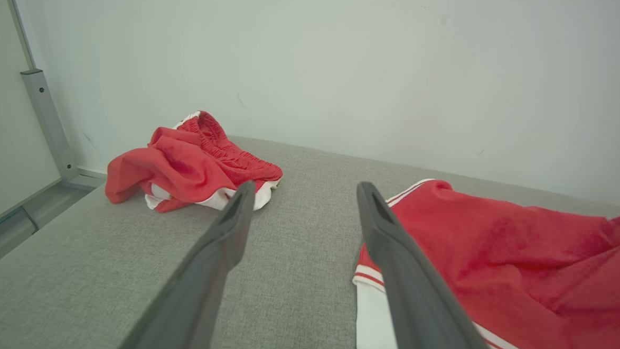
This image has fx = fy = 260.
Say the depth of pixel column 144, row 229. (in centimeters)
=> 25 centimeters
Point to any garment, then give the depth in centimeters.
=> column 493, row 255, 22 centimeters
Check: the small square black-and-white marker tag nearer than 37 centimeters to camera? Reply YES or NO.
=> I can't find the small square black-and-white marker tag in this picture.
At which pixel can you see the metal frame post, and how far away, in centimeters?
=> column 47, row 118, 59 centimeters
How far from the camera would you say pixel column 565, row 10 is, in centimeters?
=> 43 centimeters
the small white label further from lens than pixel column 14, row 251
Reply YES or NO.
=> I don't see any small white label in this image.
